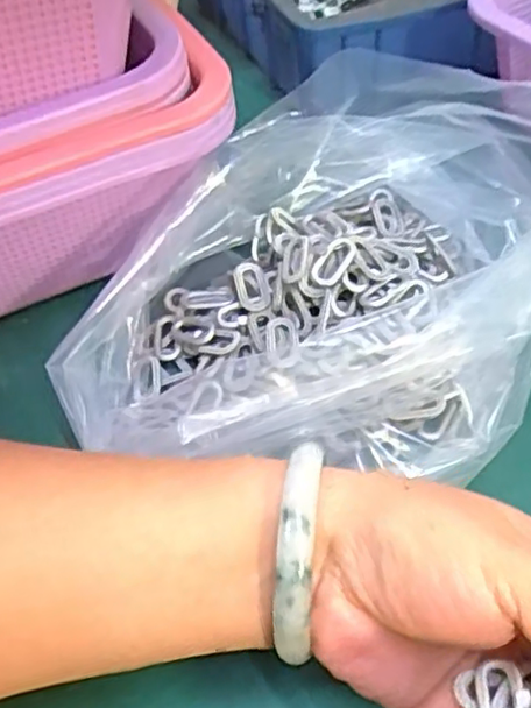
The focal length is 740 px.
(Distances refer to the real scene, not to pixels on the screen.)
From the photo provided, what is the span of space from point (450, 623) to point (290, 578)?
0.149ft

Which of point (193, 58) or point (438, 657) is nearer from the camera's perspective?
point (438, 657)

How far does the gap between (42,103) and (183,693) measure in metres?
0.233

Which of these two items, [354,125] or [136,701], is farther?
[354,125]

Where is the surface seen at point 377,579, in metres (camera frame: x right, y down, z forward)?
(0.031, 0.063, 0.203)

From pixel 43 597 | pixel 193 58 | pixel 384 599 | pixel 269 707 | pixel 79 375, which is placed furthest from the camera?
pixel 193 58

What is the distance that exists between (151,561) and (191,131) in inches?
7.51

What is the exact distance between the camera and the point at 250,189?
1.187 feet

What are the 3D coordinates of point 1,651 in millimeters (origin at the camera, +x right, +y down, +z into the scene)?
(-79, 89, 226)

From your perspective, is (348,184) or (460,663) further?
(348,184)

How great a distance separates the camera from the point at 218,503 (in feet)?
0.745

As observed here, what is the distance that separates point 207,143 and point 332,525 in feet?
0.639

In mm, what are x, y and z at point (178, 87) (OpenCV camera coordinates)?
(-38, -119, 337)

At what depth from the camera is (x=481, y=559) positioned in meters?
0.192

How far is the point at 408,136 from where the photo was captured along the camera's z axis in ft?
1.198

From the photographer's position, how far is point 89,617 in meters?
0.224

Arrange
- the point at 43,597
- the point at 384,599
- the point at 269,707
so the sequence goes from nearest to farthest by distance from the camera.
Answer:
the point at 384,599, the point at 43,597, the point at 269,707

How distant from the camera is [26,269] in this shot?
0.354 meters

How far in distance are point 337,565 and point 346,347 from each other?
0.124m

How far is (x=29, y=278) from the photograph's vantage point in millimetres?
363

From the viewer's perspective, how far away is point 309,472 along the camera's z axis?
0.226 meters

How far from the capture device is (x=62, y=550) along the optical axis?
225 millimetres

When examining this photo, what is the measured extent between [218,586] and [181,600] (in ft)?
0.040
